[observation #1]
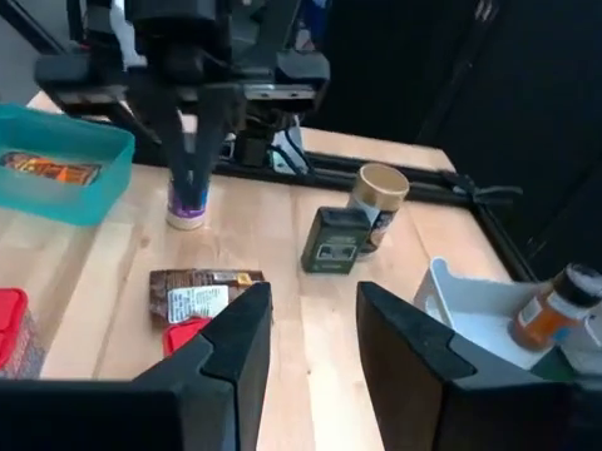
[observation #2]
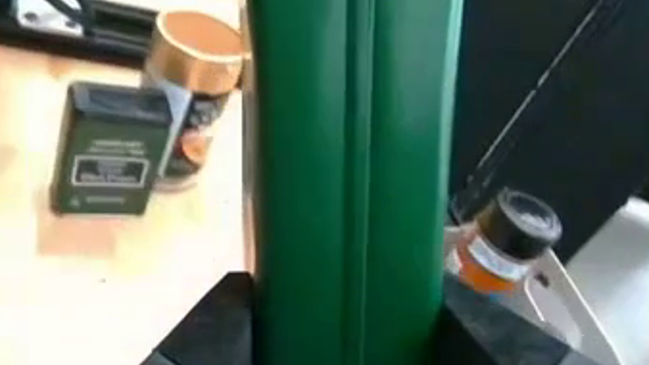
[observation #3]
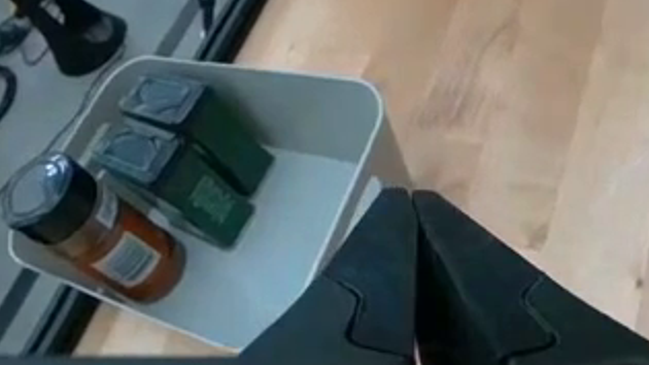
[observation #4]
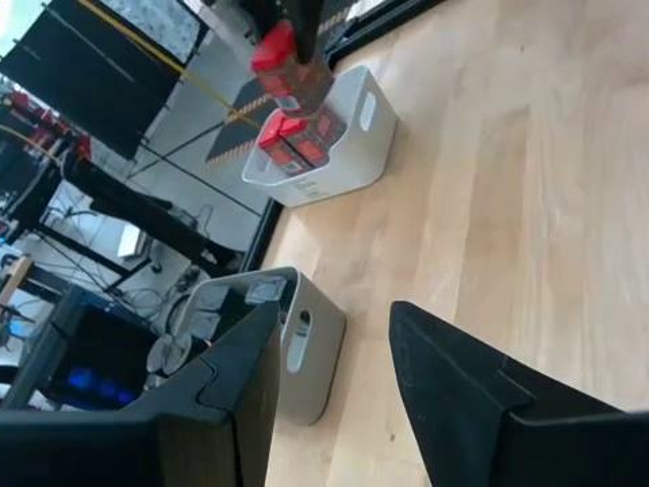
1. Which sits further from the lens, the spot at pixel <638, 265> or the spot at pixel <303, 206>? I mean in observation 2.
The spot at pixel <638, 265>
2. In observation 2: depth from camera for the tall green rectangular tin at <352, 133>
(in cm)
8.4 cm
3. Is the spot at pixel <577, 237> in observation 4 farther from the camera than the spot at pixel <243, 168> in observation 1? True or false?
False
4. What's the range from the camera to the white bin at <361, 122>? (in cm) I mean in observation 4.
52.1 cm
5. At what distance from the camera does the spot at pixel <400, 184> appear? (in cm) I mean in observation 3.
34.3 cm
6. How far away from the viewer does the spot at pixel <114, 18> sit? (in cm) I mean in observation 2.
52.7 cm
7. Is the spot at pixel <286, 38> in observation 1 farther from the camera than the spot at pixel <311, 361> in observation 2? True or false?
True
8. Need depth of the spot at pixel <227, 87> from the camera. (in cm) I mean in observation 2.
38.6 cm
